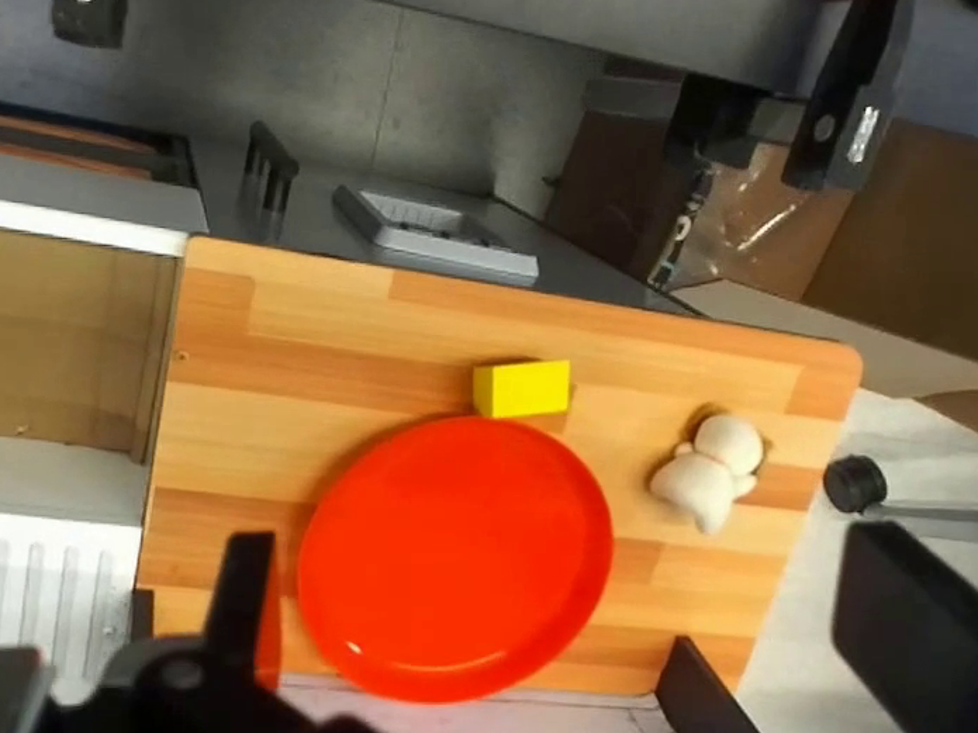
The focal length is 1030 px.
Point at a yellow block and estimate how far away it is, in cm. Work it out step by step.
Position in the image: (522, 390)
Endpoints: (472, 394), (569, 385)
Size in the image = √((569 - 472)² + (394 - 385)²) = 97 px
Real size ≈ 5.3 cm
Depth = focal length × real size / size in the image = 1030 × 5.3 / 97 = 56.3 cm
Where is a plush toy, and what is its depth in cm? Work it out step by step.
Position in the image: (704, 477)
Endpoints: (681, 509), (749, 423)
Size in the image = √((749 - 681)² + (509 - 423)²) = 110 px
Real size ≈ 6.3 cm
Depth = focal length × real size / size in the image = 1030 × 6.3 / 110 = 59.0 cm
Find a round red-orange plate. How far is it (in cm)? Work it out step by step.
Position in the image: (453, 566)
Endpoints: (341, 673), (566, 448)
Size in the image = √((566 - 341)² + (673 - 448)²) = 318 px
Real size ≈ 18.4 cm
Depth = focal length × real size / size in the image = 1030 × 18.4 / 318 = 59.6 cm
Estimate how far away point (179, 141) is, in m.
0.964
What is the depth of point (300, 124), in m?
1.041
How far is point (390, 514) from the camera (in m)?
0.579
